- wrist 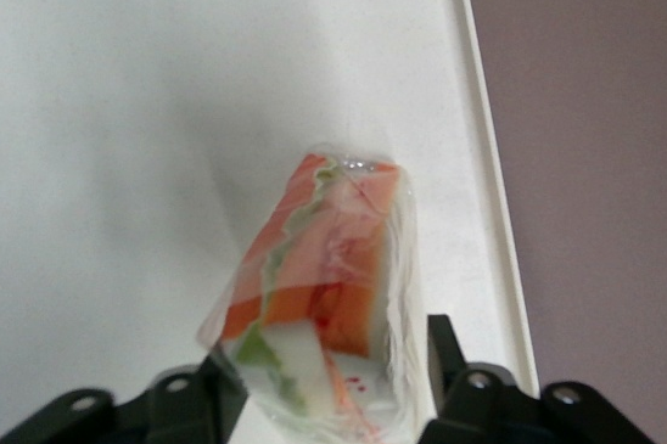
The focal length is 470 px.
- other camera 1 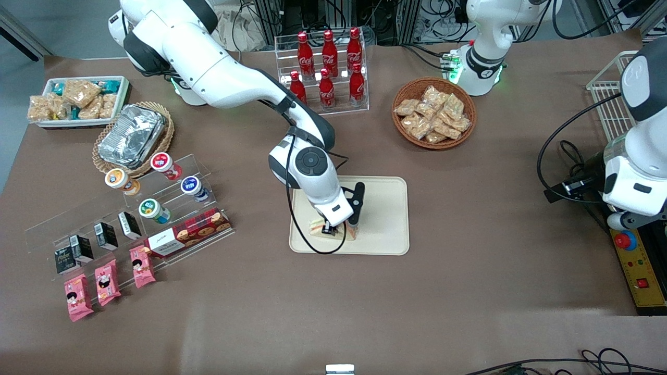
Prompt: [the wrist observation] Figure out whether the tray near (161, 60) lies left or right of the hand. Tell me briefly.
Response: Left, no doubt.

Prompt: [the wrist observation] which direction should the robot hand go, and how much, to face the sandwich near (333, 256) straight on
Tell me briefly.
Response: 2 millimeters left and 32 millimeters up, roughly.

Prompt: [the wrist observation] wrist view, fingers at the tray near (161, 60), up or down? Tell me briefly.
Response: Up, in the camera frame.

